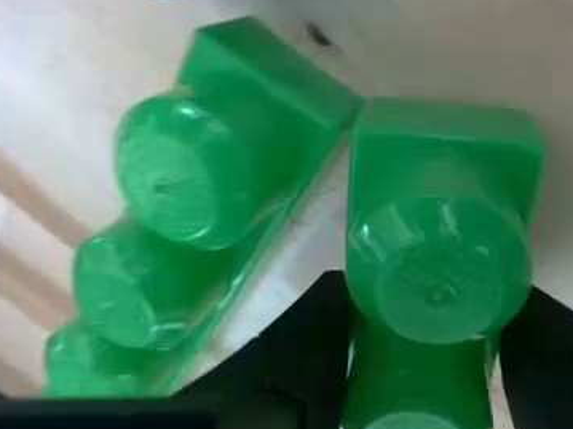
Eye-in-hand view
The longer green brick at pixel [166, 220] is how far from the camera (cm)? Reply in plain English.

As far as I can tell, the longer green brick at pixel [166, 220] is 9.5 cm from the camera.

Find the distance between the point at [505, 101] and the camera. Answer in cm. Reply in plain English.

The estimated depth of the point at [505, 101] from the camera is 9.0 cm.

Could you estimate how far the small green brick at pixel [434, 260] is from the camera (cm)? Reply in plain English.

The camera depth at the small green brick at pixel [434, 260] is 7.0 cm.

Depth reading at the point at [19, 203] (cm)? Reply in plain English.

The camera depth at the point at [19, 203] is 16.4 cm.

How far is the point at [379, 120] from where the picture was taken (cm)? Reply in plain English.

From the lens, the point at [379, 120] is about 8.8 cm away.

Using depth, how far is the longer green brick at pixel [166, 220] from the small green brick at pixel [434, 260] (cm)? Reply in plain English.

Going straight from the longer green brick at pixel [166, 220] to the small green brick at pixel [434, 260] covers 4.8 cm.

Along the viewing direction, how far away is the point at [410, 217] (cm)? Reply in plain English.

Looking through the camera, the point at [410, 217] is about 6.9 cm away.

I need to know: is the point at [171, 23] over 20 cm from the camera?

no

